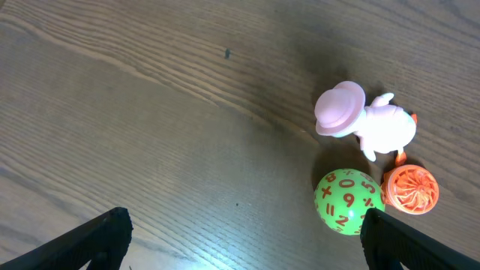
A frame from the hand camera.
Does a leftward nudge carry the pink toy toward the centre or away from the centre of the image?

Toward the centre.

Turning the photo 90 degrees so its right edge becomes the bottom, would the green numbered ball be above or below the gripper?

Below.

